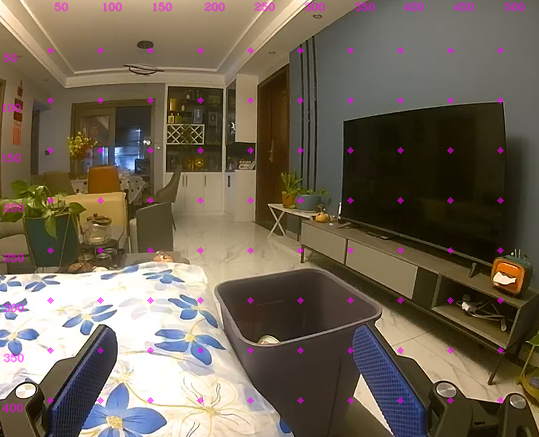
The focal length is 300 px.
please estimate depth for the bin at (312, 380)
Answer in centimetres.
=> Around 38 centimeters
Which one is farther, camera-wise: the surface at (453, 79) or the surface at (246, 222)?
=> The surface at (246, 222)
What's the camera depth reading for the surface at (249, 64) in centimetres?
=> Around 400 centimeters
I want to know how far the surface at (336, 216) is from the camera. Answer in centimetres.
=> Around 278 centimeters
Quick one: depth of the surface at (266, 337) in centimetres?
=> Around 57 centimeters
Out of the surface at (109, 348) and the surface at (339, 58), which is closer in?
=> The surface at (109, 348)
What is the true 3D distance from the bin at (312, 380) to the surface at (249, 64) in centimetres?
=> Around 442 centimeters
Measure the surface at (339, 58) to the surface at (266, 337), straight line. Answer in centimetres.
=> Around 278 centimeters
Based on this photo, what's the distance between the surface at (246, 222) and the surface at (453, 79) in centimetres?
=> Around 366 centimeters
